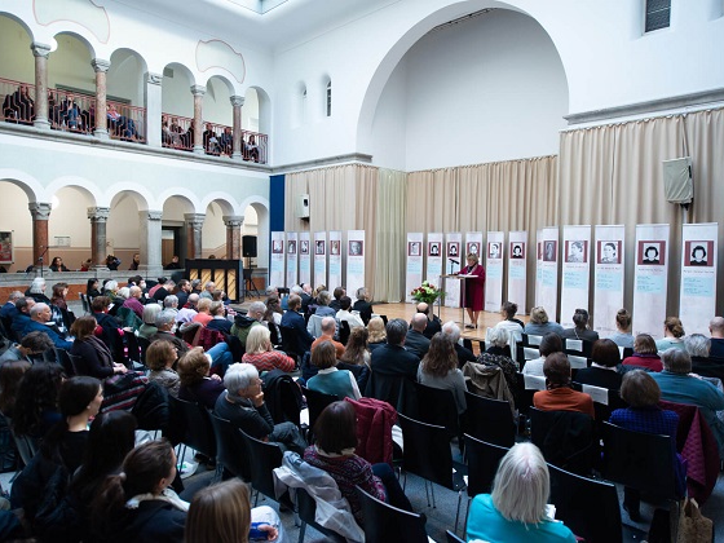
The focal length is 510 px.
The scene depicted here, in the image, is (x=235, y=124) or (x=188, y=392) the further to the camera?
(x=235, y=124)

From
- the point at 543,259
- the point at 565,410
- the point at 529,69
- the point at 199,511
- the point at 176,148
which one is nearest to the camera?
the point at 199,511

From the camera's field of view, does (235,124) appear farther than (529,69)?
Yes

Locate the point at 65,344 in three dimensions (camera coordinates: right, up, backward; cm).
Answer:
(-312, -77, -550)

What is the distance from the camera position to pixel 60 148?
39.6 feet

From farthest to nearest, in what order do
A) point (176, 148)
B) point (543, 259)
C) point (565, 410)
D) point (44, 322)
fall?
point (176, 148) > point (543, 259) > point (44, 322) > point (565, 410)

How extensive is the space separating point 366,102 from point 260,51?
4617 millimetres

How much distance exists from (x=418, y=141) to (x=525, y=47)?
360 centimetres

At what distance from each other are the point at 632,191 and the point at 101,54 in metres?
12.1

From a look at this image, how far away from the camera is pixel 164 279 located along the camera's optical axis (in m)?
10.5

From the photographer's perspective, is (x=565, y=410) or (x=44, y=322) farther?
(x=44, y=322)

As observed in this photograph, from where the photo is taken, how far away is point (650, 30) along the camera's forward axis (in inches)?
324

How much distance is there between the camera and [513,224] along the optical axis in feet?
38.3

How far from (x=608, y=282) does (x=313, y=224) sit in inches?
326

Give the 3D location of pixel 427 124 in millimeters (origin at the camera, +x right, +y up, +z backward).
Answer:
(1760, 3939, -13673)

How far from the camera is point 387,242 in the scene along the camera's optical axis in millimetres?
13875

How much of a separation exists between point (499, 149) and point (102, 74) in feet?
32.0

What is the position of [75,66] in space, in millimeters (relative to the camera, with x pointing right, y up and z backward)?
(-8920, 6395, -16280)

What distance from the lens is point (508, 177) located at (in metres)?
11.8

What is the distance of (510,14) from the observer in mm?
11739

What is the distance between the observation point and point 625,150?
8245 millimetres

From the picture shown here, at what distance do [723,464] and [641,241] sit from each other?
4.49m

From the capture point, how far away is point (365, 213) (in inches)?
524
